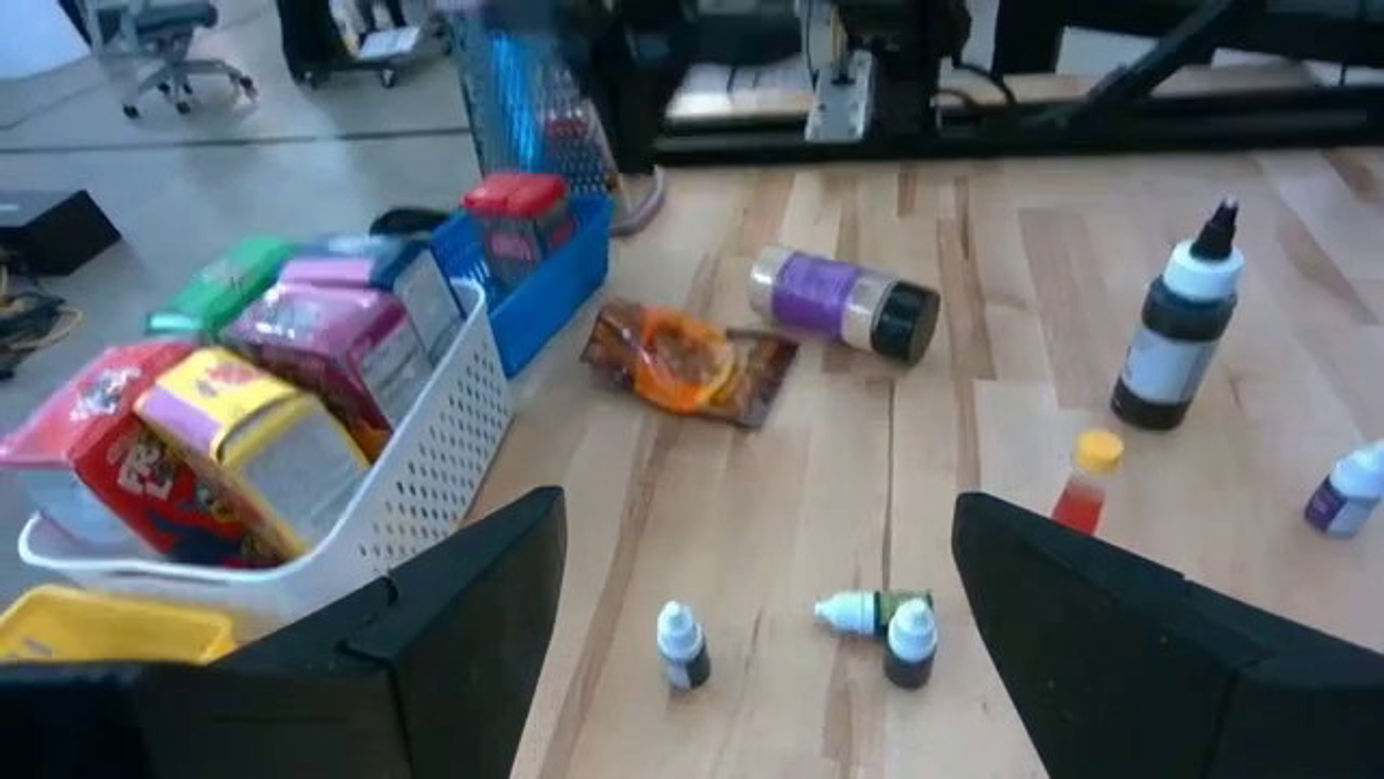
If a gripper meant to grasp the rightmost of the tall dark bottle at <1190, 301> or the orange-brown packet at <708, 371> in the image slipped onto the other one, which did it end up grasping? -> the orange-brown packet
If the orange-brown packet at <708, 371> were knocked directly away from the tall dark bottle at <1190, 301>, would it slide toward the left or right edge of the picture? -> left
